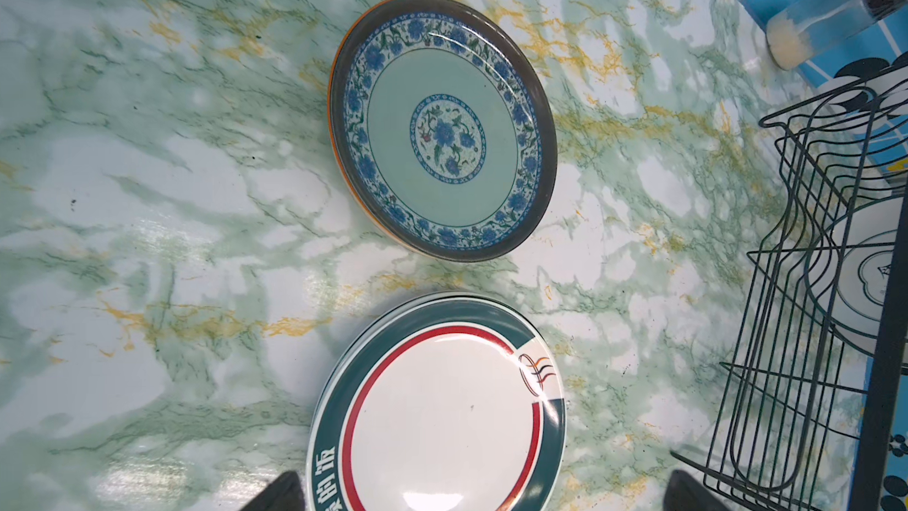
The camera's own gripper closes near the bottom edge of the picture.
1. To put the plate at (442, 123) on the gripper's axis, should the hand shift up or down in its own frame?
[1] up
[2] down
[1]
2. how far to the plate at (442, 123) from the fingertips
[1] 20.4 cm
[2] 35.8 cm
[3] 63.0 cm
[1]
